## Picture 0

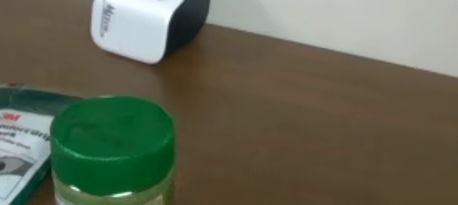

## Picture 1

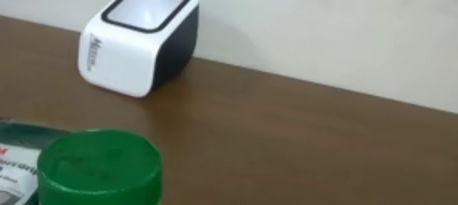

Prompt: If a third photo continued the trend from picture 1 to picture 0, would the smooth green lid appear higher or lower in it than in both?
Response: higher

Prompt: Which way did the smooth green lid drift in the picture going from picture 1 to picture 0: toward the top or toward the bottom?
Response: toward the top

